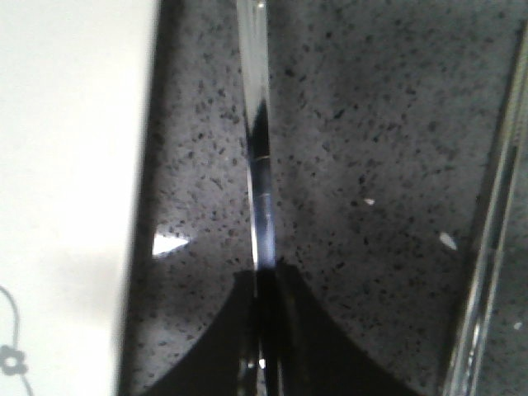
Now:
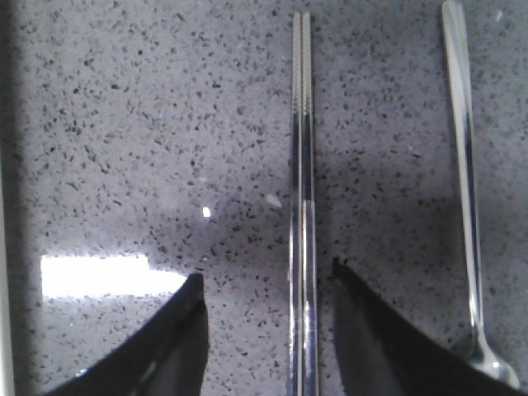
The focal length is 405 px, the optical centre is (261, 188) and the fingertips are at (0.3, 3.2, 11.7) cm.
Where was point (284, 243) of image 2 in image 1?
[451, 294]
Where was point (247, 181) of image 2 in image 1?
[423, 213]
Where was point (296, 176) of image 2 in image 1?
[484, 217]
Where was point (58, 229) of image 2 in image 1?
[191, 232]
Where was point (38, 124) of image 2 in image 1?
[189, 103]
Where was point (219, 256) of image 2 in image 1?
[370, 295]
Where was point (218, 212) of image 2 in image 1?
[380, 243]
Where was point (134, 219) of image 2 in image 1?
[281, 235]
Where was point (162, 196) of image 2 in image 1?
[318, 213]
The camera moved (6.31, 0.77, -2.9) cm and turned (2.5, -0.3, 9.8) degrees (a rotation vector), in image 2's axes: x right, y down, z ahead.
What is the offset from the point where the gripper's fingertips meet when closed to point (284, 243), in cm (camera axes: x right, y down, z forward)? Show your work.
Same point in image 1: (451, 294)
Lens distortion: small
With the camera's turn undone = (451, 294) rotated by (-2.5, 0.3, -9.8) degrees = (473, 279)
Shift in x = 473 - 284 = 189 px
Pixels from centre = 473 - 261 = 212 px
Depth = (focal length * move right - pixels from centre * move ahead) / shift = (405 * 6.31 - 212 * (-2.9)) / 189 = (2555.55 - (-614.8)) / 189 = 3170.35 / 189 = 16.8 cm
Right of the camera = (x - centre x) * depth / focal length = (284 - 261) * 16.8 / 405 = 1.0 cm
Down from the camera = (y - centre y) * depth / focal length = (243 - 188) * 16.8 / 405 = 2.3 cm
From the fingertips = (right, down, depth) - fingertips = (1.0, 2.3, 16.8) - (0.3, 3.2, 11.7) = (0.7, -0.9, 5.1) cm
Would closing now pinch that exact spot? no
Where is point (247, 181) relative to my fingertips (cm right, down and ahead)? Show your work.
Same point in image 1: (423, 213)
Lens distortion: small
With the camera's turn undone = (423, 213) rotated by (-2.5, 0.3, -9.8) degrees = (429, 202)
Shift in x = 429 - 247 = 182 px
Pixels from centre = 429 - 261 = 168 px
Depth = (focal length * move right - pixels from centre * move ahead) / shift = (405 * 6.31 - 168 * (-2.9)) / 182 = (2555.55 - (-487.2)) / 182 = 3042.75 / 182 = 16.7 cm
Right of the camera = (x - centre x) * depth / focal length = (247 - 261) * 16.7 / 405 = -0.6 cm
Down from the camera = (y - centre y) * depth / focal length = (181 - 188) * 16.7 / 405 = -0.3 cm
From the fingertips = (right, down, depth) - fingertips = (-0.6, -0.3, 16.7) - (0.3, 3.2, 11.7) = (-0.9, -3.5, 5.0) cm
Would closing now pinch that exact spot? no
